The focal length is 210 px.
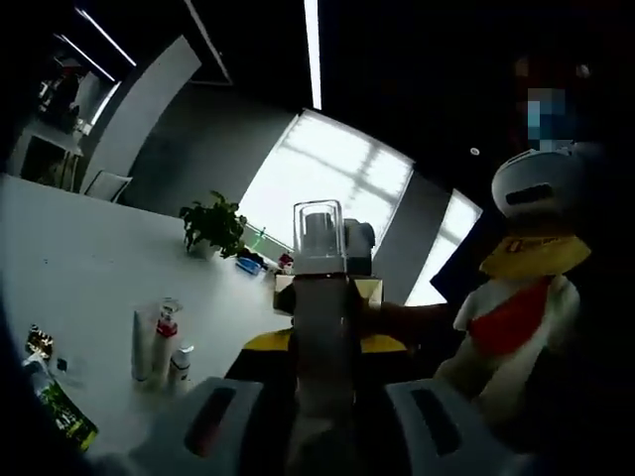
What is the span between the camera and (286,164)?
2.63m

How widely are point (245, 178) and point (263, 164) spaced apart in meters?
0.30

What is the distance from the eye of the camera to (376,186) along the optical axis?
8.580 ft

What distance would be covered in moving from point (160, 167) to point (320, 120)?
2619mm

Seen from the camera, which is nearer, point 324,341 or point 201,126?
point 324,341

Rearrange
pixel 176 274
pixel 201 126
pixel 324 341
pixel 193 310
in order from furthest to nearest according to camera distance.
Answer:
pixel 201 126, pixel 176 274, pixel 193 310, pixel 324 341

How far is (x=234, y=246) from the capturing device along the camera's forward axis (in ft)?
3.31

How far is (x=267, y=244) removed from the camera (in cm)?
251.7

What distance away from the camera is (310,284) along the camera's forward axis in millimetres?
102

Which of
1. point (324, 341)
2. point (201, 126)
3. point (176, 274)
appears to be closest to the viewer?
point (324, 341)

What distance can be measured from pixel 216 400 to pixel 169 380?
0.910 ft

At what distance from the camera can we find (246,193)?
102.03 inches

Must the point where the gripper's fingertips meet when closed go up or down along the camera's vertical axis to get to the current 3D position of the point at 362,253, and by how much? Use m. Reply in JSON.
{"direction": "up", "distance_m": 0.034}

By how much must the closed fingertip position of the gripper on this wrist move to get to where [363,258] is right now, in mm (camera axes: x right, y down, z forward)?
(48, -29, 97)

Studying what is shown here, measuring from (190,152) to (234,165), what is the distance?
83.2 cm

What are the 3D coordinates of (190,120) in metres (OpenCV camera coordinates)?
(-2.122, -1.913, 2.520)

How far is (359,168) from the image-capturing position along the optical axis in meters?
2.63

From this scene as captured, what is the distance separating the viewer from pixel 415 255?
2.48 metres

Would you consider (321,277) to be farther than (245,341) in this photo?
No

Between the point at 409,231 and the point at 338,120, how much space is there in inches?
71.07

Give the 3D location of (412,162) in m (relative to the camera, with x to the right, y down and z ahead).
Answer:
(1.271, -1.060, 2.597)

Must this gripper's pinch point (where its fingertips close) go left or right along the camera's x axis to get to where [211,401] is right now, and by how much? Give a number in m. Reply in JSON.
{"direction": "left", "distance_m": 0.033}

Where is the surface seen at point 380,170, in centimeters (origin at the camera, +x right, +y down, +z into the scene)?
(79.4, -91.2, 263.2)

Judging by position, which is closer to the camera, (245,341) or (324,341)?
(324,341)

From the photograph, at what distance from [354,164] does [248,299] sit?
2.32 meters

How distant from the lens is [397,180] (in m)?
2.62

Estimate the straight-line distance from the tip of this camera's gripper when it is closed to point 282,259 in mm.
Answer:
1465
